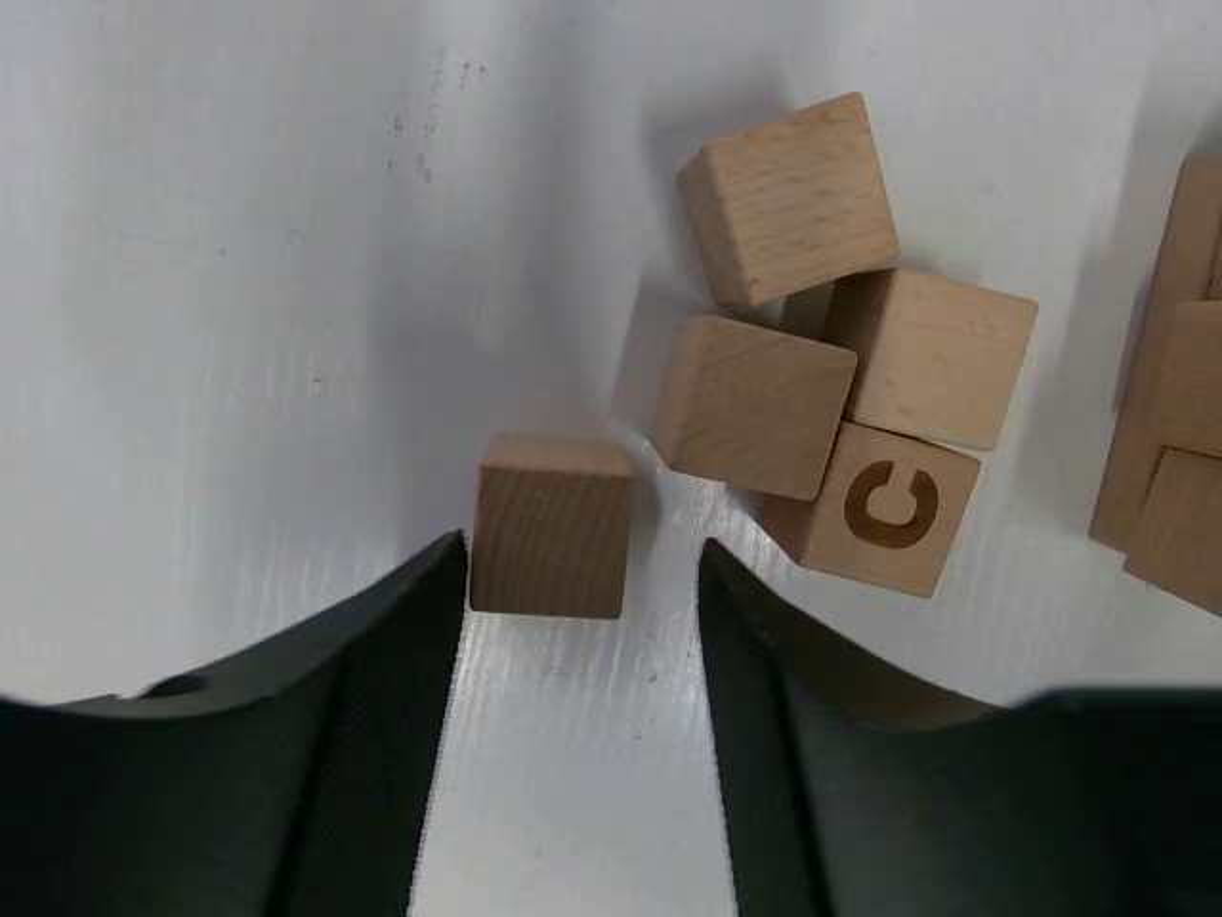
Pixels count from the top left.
Could you tell me the width of the plain light-tan wooden cube at 753,400? No need to be exact. Roughly 3cm
With the gripper opened to 6cm, will the plain top cube at 940,342 fit between the fingers? Write 1 for yes and 0 for no. 1
What's the straight distance from the plain block at 1177,535 over to the plain light-tan wooden cube at 753,400? No need to be exact. Roughly 10cm
